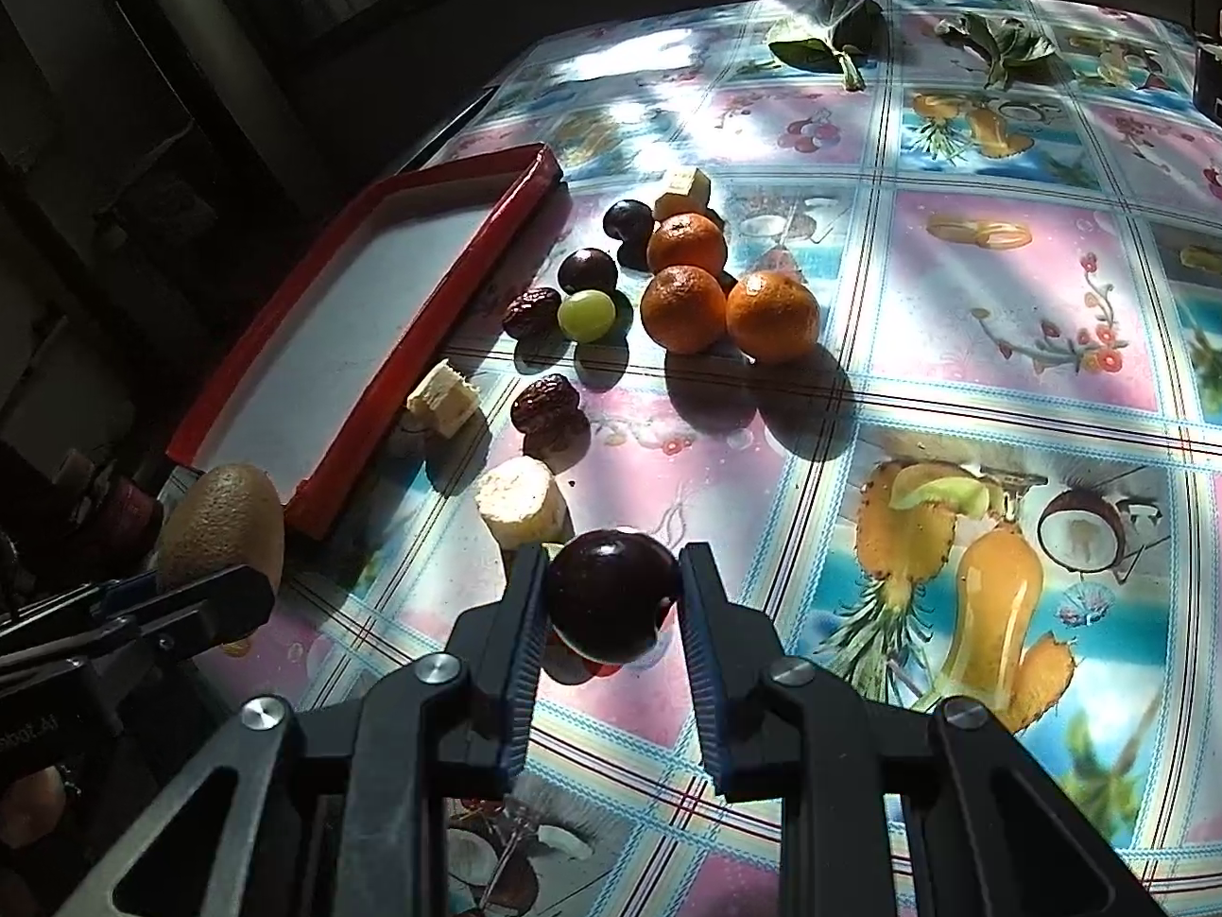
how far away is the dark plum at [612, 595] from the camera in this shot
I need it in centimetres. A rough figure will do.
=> The depth is 10 cm.
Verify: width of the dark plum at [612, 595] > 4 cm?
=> No.
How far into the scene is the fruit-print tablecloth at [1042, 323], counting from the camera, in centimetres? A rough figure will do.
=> Roughly 18 cm from the viewpoint.
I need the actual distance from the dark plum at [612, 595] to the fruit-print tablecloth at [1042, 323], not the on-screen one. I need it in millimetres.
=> Roughly 203 mm.
